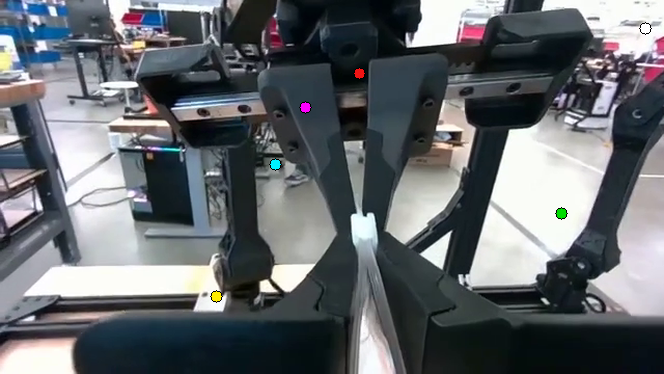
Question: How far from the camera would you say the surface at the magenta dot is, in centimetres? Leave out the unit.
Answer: 13.1

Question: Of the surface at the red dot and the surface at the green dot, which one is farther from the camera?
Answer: surface at the green dot

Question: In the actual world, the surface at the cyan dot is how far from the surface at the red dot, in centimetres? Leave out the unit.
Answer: 344.6

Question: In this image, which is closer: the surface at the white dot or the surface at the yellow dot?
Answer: surface at the yellow dot

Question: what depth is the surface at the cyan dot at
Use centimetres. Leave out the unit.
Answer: 352.9

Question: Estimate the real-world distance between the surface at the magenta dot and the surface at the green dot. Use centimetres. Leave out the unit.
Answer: 329.1

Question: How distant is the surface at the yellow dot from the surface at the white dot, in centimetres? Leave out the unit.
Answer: 569.1

